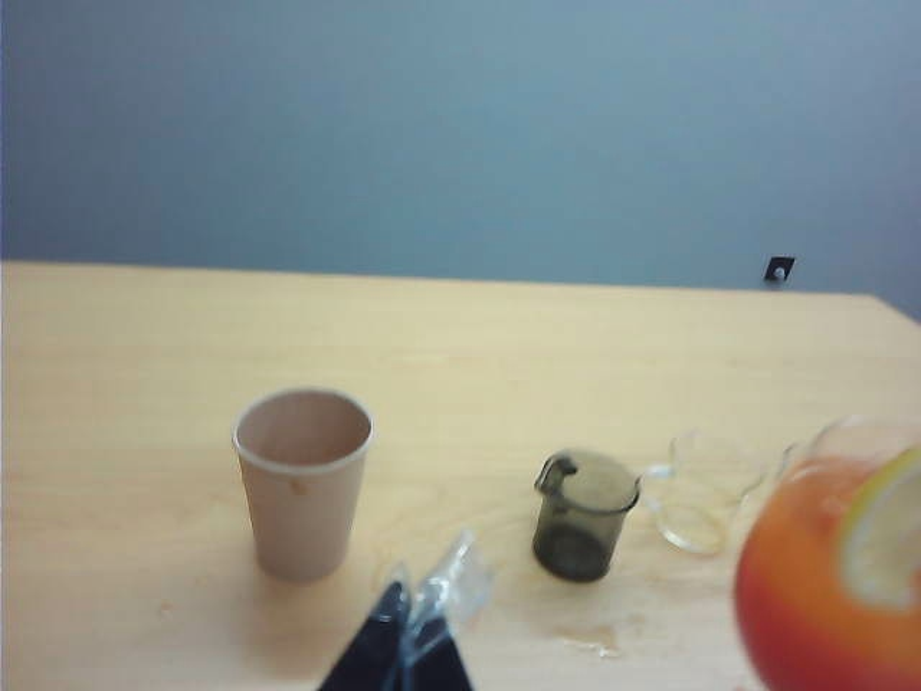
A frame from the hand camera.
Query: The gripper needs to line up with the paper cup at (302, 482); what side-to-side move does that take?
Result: left by 7.8 centimeters
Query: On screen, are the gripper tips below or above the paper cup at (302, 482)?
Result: below
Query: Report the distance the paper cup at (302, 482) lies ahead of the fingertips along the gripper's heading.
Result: 18.9 centimeters
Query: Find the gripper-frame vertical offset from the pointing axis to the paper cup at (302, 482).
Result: down by 14.0 centimeters
